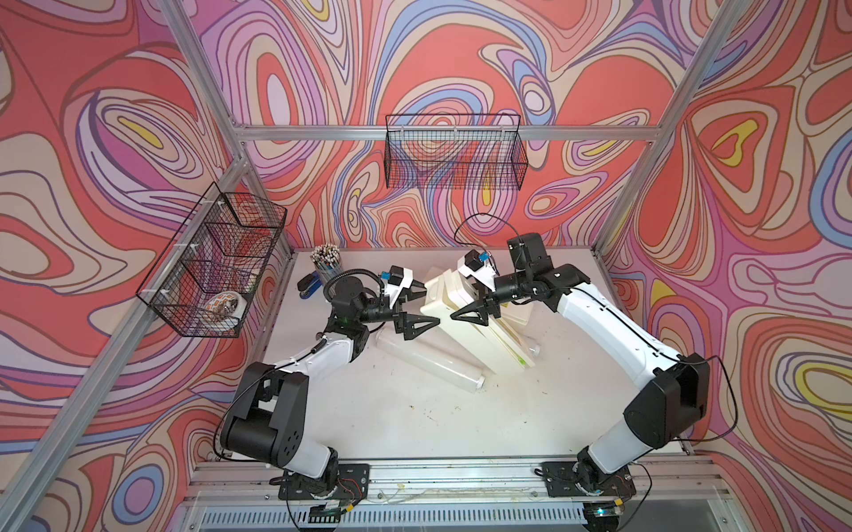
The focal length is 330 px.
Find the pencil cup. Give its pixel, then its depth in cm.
(326, 258), 95.0 cm
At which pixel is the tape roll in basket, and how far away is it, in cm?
(230, 303), 74.3 cm
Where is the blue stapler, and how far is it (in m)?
(309, 283), 1.073 m
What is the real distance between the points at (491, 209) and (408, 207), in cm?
29.2
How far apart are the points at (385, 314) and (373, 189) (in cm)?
50.6
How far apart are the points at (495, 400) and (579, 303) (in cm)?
44.5
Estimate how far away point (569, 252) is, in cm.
125.1
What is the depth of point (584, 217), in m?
1.173
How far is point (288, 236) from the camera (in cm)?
121.2
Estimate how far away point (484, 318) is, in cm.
66.7
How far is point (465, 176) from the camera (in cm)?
104.7
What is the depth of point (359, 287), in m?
0.656
